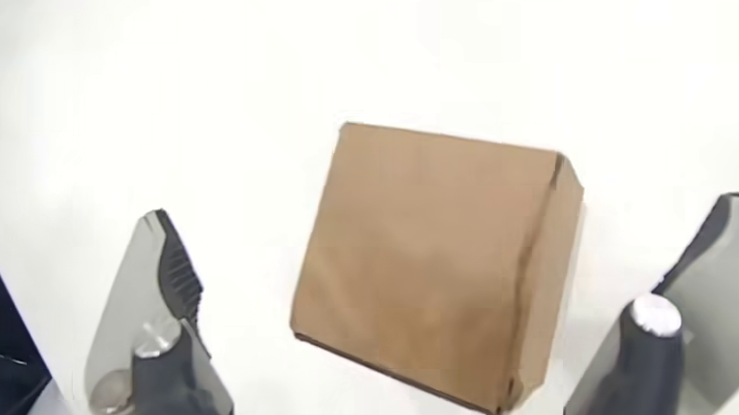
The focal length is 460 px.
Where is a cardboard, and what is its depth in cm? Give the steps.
Pixel: (434, 273)
Endpoints: (410, 381), (463, 138)
Size in pixels = sqrt((463 - 410)**2 + (381 - 138)**2) = 249 px
Real size ~ 7.7 cm
Distance from the camera = focal length * real size / size in pixels = 460 * 7.7 / 249 = 14.2 cm
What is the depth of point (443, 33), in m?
0.256
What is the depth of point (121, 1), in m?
0.373
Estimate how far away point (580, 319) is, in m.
0.201
